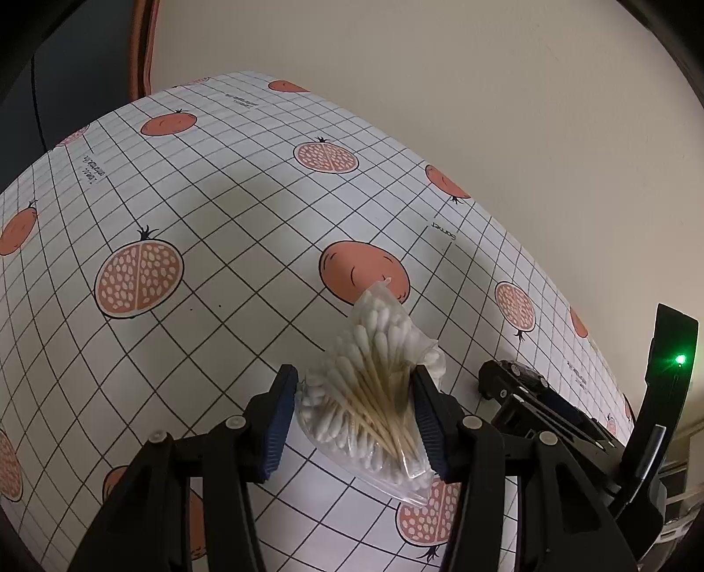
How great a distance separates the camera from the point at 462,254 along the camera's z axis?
25.8 centimetres

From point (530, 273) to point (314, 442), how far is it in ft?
1.084

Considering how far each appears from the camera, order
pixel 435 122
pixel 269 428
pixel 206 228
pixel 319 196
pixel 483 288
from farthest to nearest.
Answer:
pixel 435 122 → pixel 483 288 → pixel 319 196 → pixel 206 228 → pixel 269 428

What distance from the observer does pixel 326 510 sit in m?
0.119

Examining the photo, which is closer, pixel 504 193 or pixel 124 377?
pixel 124 377

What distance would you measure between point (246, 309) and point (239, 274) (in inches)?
1.02

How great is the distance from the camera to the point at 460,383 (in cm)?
18.7

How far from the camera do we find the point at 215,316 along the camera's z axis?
0.149m

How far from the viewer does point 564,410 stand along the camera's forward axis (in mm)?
153

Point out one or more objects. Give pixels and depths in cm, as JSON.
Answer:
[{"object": "pomegranate-print tablecloth", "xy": [220, 220], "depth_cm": 17.9}, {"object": "car", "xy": [514, 374], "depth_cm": 16.8}]

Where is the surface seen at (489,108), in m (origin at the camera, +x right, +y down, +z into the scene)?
(0.196, -0.272, 0.269)

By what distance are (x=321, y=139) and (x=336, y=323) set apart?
0.745 feet

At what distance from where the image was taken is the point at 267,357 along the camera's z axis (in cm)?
15.0

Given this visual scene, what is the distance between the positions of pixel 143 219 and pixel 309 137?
0.660 ft

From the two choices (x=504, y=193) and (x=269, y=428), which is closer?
(x=269, y=428)

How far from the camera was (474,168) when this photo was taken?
1.021 ft

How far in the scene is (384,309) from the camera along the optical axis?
4.74 inches

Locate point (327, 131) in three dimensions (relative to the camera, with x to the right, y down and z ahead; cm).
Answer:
(-2.9, -21.3, 28.7)
